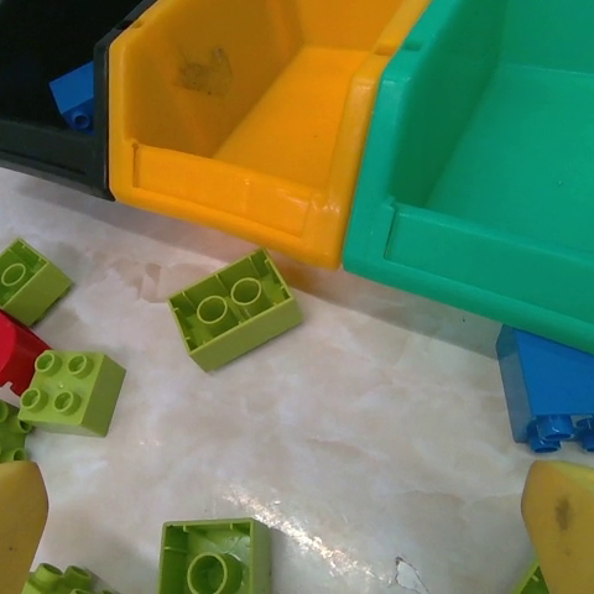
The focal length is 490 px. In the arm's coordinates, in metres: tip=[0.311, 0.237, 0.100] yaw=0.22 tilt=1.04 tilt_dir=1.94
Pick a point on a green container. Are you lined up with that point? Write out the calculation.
Green container: at (517, 201)
Going straight down, the gripper lands at: (346, 542)
Offset right in the image ≈ 0.087 m
Offset up in the image ≈ 0.132 m
Image right, in the arm's axes = (cos(yaw), sin(yaw)) = (cos(0.22), sin(0.22)) = (0.976, 0.218)
Image up, in the arm's axes = (-sin(yaw), cos(yaw)) = (-0.218, 0.976)
Move = offset right · image right + offset up · image up = 0.087 · (0.976, 0.218) + 0.132 · (-0.218, 0.976) = (0.056, 0.148) m
Goal = tip + move = (0.311, 0.237) + (0.056, 0.148) = (0.367, 0.385) m
Length of the move = √(0.056² + 0.148²) = 0.158 m
Lined up (within 0.02 m)? 0.158 ≥ 0.02, so no
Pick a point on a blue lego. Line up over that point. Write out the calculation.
Blue lego: at (567, 395)
Going straight down, the gripper lands at: (346, 542)
Offset right in the image ≈ 0.073 m
Offset up in the image ≈ 0.034 m
Image right, in the arm's axes = (cos(yaw), sin(yaw)) = (cos(0.22), sin(0.22)) = (0.976, 0.218)
Image up, in the arm's axes = (-sin(yaw), cos(yaw)) = (-0.218, 0.976)
Move = offset right · image right + offset up · image up = 0.073 · (0.976, 0.218) + 0.034 · (-0.218, 0.976) = (0.064, 0.049) m
Goal = tip + move = (0.311, 0.237) + (0.064, 0.049) = (0.375, 0.286) m
Length of the move = √(0.064² + 0.049²) = 0.081 m
Lined up already (within 0.02 m)? 0.081 ≥ 0.02, so no
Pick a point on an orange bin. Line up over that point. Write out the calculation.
Orange bin: at (241, 99)
Going straight down, the gripper lands at: (346, 542)
Offset right in the image ≈ -0.039 m
Offset up in the image ≈ 0.224 m
Image right, in the arm's axes = (cos(yaw), sin(yaw)) = (cos(0.22), sin(0.22)) = (0.976, 0.218)
Image up, in the arm's axes = (-sin(yaw), cos(yaw)) = (-0.218, 0.976)
Move = offset right · image right + offset up · image up = -0.039 · (0.976, 0.218) + 0.224 · (-0.218, 0.976) = (-0.087, 0.210) m
Goal = tip + move = (0.311, 0.237) + (-0.087, 0.210) = (0.224, 0.447) m
Length of the move = √((-0.087)² + 0.210²) = 0.227 m
Lined up already (within 0.02 m)? 0.227 ≥ 0.02, so no
